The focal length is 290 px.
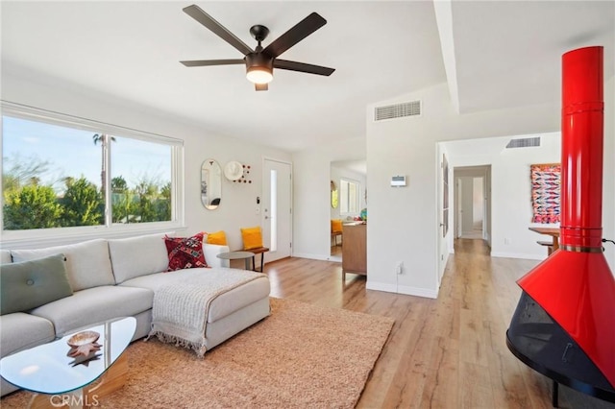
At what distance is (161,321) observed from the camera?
2.46 metres

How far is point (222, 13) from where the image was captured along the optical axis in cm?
209

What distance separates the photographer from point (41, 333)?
6.22 ft

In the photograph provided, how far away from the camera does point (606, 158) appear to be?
2.13 m

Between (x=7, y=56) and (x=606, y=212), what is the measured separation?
4795 mm

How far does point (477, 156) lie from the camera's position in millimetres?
6281

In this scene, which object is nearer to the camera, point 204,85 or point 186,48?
point 186,48

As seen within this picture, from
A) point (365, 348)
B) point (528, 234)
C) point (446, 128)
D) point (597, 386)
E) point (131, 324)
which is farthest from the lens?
point (528, 234)

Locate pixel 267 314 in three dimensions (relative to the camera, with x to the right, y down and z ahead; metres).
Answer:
(-0.41, 1.13, 2.93)

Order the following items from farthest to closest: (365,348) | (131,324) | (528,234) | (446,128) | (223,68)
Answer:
(528,234)
(446,128)
(223,68)
(365,348)
(131,324)

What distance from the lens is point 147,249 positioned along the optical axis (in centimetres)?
311

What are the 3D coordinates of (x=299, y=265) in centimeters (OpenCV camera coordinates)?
(-16, 116, 542)

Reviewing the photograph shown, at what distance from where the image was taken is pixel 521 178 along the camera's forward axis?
5945 mm

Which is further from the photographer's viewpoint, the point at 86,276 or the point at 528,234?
the point at 528,234

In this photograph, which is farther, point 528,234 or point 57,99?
point 528,234

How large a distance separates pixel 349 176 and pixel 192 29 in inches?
254

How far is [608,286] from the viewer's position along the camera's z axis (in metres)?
1.49

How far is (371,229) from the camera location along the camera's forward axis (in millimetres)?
3994

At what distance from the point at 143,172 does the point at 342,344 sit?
317 centimetres

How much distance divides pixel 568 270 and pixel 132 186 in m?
4.19

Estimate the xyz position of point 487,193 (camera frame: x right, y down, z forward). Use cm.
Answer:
(471, -29, 746)

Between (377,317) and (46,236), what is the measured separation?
133 inches

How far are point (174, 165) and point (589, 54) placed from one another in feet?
13.8
